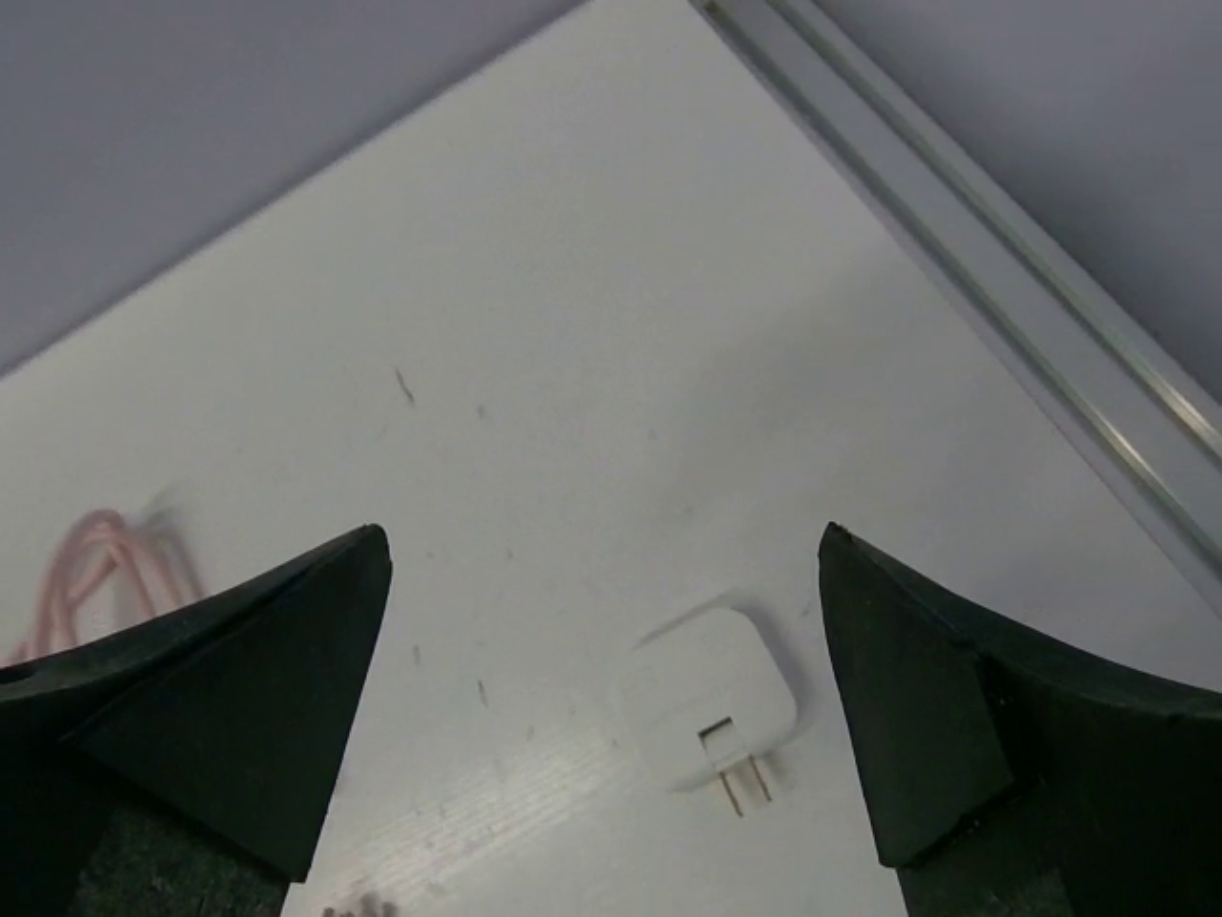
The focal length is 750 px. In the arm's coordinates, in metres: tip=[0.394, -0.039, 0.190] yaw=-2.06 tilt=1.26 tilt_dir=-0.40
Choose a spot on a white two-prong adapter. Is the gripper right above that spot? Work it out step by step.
White two-prong adapter: at (707, 705)
Spot straight below the gripper: (738, 652)
Offset right in the image ≈ -0.014 m
Offset up in the image ≈ -0.021 m
Image right, in the arm's axes = (cos(yaw), sin(yaw)) = (cos(-2.06), sin(-2.06)) = (-0.470, -0.883)
Image up, in the arm's axes = (-sin(yaw), cos(yaw)) = (0.883, -0.470)
Move = offset right · image right + offset up · image up = -0.014 · (-0.470, -0.883) + (-0.021) · (0.883, -0.470) = (-0.012, 0.022) m
New position = tip + move = (0.394, -0.039) + (-0.012, 0.022) = (0.382, -0.017) m
Length of the move = √((-0.012)² + 0.022²) = 0.025 m
Lined up (within 0.02 m)? 0.025 ≥ 0.02, so no
